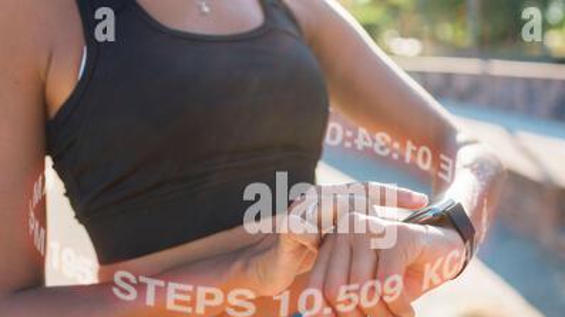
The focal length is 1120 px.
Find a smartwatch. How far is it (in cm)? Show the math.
Pixel: (451, 221)
Edge pixels: (424, 208), (476, 245)
Apparent span = √((476 − 424)² + (245 − 208)²) = 64 px
Real span ≈ 5.9 cm
Distance from the camera = focal length × real span ÷ apparent span = 1120 × 5.9 ÷ 64 = 103.2 cm
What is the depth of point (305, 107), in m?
1.231
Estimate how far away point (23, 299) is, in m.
1.010
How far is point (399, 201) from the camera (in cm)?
100.0
